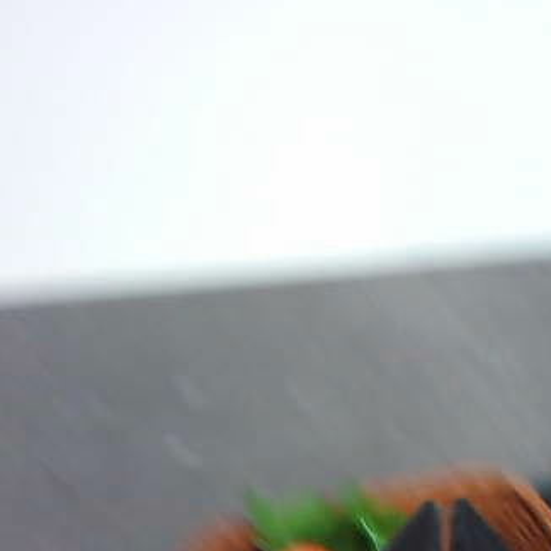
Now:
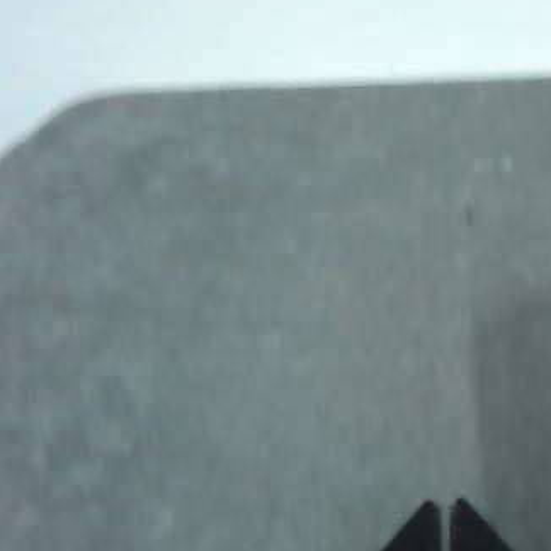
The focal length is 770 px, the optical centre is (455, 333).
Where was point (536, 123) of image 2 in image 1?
[141, 359]
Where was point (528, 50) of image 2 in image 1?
[134, 276]
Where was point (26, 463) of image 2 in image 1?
out of view
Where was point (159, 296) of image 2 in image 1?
out of view
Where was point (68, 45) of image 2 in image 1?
out of view
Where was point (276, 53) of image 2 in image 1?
out of view
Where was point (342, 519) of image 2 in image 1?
out of view
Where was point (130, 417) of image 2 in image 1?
out of view
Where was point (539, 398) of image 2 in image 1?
out of view
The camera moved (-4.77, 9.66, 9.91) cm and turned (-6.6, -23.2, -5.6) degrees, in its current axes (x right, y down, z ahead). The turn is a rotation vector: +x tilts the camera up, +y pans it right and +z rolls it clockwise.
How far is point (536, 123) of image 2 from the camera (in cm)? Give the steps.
In image 1: (141, 359)
Lens distortion: small
With the camera's turn undone = (141, 359) rotated by (6.6, 23.2, 5.6) degrees = (471, 257)
Disparity in y = 257 - 123 = 134 px
Pixels from centre = 257 - 333 = -76 px
Depth = (focal length · move down - pixels from centre · move ahead) / disparity = (770 · 9.66 - (-76) · 9.91) / 134 = (7438.2 - (-753.16)) / 134 = 8191.36 / 134 = 61.1 cm
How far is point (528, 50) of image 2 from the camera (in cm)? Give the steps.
In image 1: (134, 276)
Lens distortion: small
With the camera's turn undone = (134, 276) rotated by (6.6, 23.2, 5.6) degrees = (471, 178)
Disparity in y = 178 - 50 = 128 px
Pixels from centre = 178 - 333 = -155 px
Depth = (focal length · move down - pixels from centre · move ahead) / disparity = (770 · 9.66 - (-155) · 9.91) / 128 = (7438.2 - (-1536.05)) / 128 = 8974.25 / 128 = 70.1 cm
